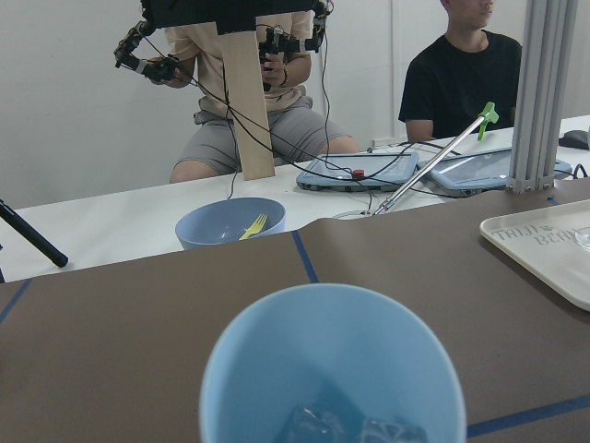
In camera coordinates, the surface at x=205, y=261 has a depth of 0.62 meters.
Of the surface at x=477, y=17 and the surface at x=57, y=87, the more remote from the camera is the surface at x=57, y=87.
Of the surface at x=209, y=158 and the surface at x=178, y=202, the camera is farther from the surface at x=209, y=158.
The 3D distance between the surface at x=205, y=261 and the surface at x=57, y=87 comes to 2.07 meters.
Straight-line distance, the surface at x=178, y=202 to the surface at x=325, y=126: 0.59 meters.
The estimated distance from the surface at x=209, y=158 to the surface at x=521, y=136 is 0.97 meters.
